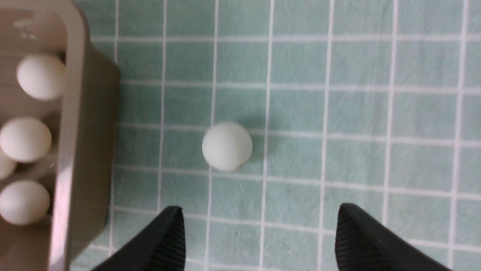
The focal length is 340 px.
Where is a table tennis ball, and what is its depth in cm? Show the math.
Pixel: (227, 140)
Edge pixels: (202, 146), (252, 146)
Apparent size = 252 - 202 = 50 px
Physical size ≈ 4.0 cm
Depth = focal length × physical size / apparent size = 340 × 4.0 / 50 = 27.2 cm
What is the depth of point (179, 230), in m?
0.109
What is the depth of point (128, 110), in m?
0.308
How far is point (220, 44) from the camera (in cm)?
28.7
